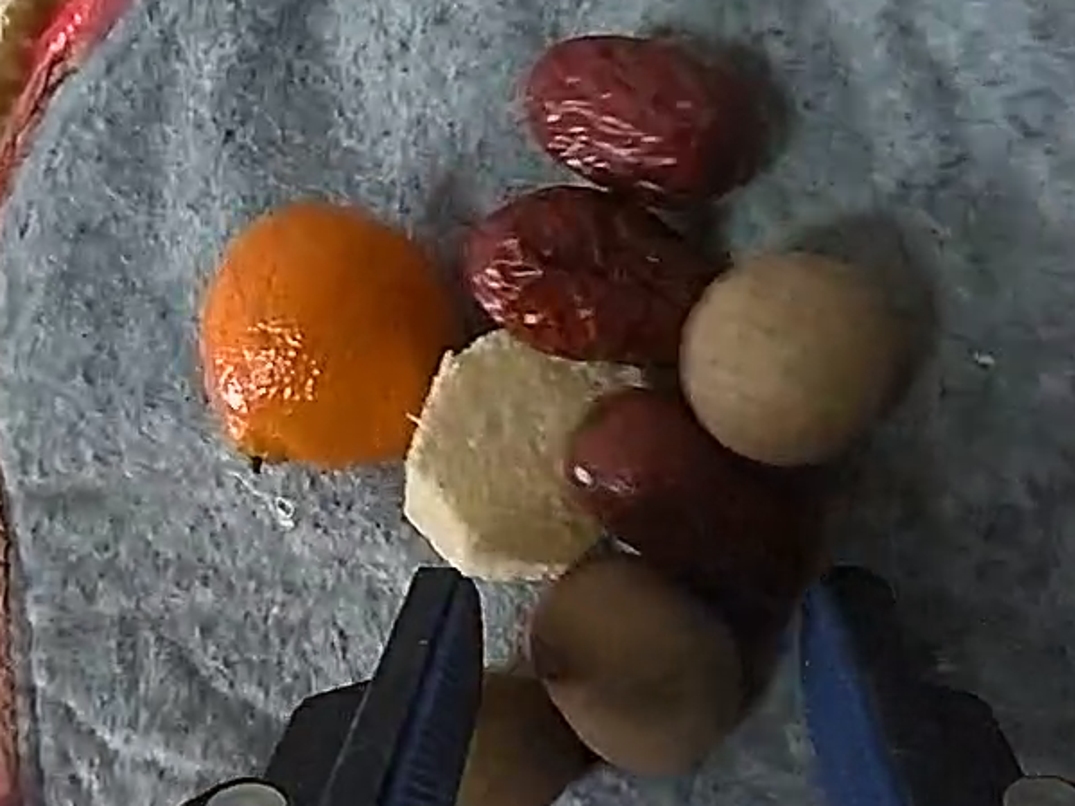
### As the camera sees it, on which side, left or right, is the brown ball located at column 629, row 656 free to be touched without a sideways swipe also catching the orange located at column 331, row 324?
Right

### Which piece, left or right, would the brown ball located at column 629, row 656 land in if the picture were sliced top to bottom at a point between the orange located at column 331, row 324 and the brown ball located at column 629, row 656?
Right

